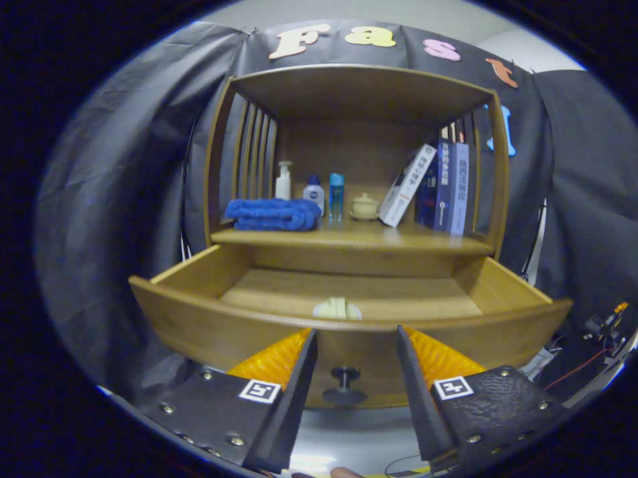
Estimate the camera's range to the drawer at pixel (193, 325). around 7.1 inches
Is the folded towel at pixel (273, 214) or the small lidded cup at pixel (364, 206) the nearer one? the folded towel
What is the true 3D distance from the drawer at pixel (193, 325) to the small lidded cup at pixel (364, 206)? around 19.7 inches
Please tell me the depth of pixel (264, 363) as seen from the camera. around 3.7 inches
